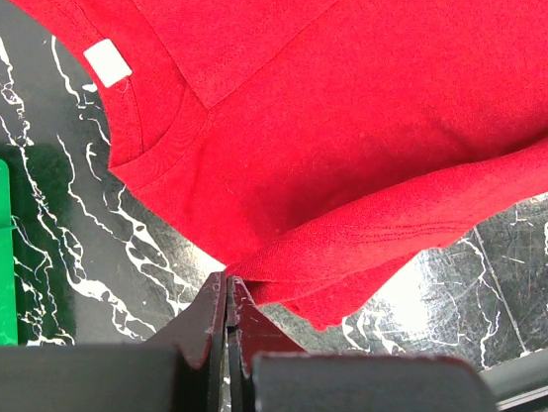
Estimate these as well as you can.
At full length, the small white label measures close to 0.03 meters.
The real-world width of the small white label is close to 0.02 meters.
The red cloth at (320, 138) lies at a distance from the small white label at (103, 55) of about 0.15 meters.
The depth of the small white label is 0.25 meters.
